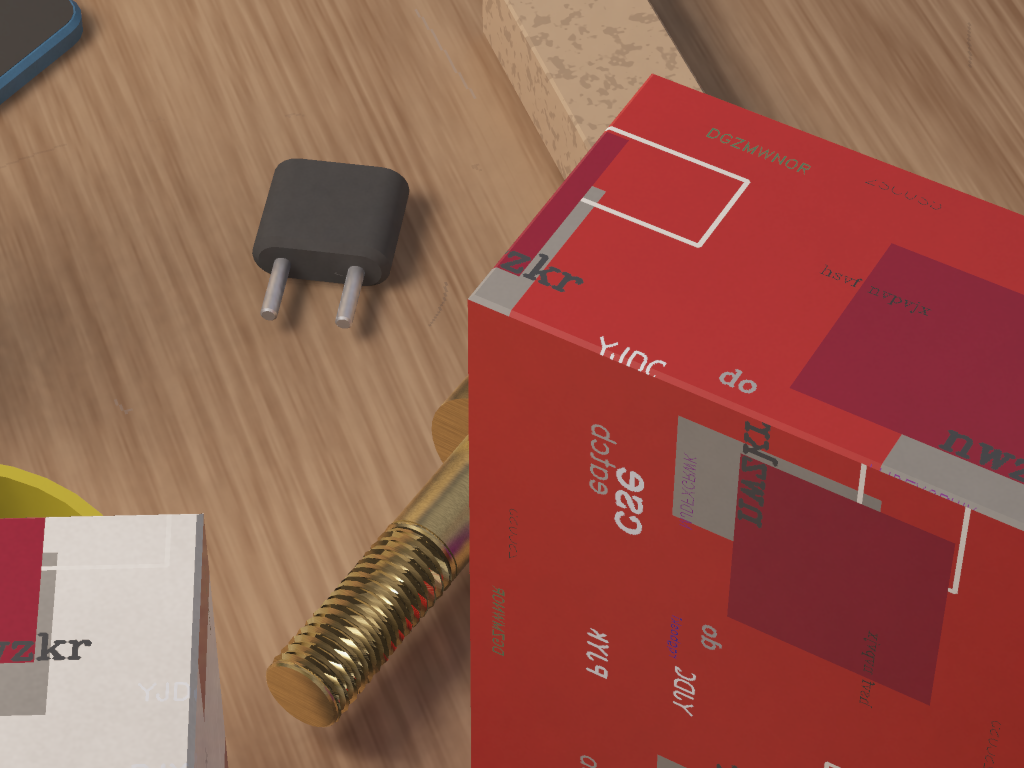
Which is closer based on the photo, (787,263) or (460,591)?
(787,263)

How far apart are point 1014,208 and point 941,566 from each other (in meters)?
0.355

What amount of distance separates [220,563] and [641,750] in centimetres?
20.4

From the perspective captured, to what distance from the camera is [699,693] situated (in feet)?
1.935

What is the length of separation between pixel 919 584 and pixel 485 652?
0.349 feet

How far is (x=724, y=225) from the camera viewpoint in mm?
561

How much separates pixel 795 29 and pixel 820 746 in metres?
0.376

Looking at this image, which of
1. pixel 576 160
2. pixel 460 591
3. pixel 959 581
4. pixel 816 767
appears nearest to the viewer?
pixel 959 581

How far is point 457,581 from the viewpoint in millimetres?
787

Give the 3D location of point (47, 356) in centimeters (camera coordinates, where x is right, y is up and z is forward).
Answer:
(-11.6, 0.7, 83.6)

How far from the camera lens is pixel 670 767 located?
0.610 m

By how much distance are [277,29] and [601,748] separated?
0.354 meters

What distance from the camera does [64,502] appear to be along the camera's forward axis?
0.657 m

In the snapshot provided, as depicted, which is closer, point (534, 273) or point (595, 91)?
point (534, 273)

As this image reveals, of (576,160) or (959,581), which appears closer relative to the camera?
(959,581)

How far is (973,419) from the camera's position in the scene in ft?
1.743

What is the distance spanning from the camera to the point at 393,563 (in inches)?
29.78

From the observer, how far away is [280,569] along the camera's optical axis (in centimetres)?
78.9

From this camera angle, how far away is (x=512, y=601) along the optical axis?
1.971 feet

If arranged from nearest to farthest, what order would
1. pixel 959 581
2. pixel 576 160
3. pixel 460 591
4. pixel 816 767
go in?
pixel 959 581 → pixel 816 767 → pixel 460 591 → pixel 576 160

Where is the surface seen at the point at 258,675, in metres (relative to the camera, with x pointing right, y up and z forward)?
(-0.058, -0.067, 0.768)

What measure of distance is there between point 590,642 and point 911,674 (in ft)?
0.220

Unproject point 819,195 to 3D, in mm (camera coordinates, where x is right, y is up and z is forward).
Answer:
(52, 32, 566)
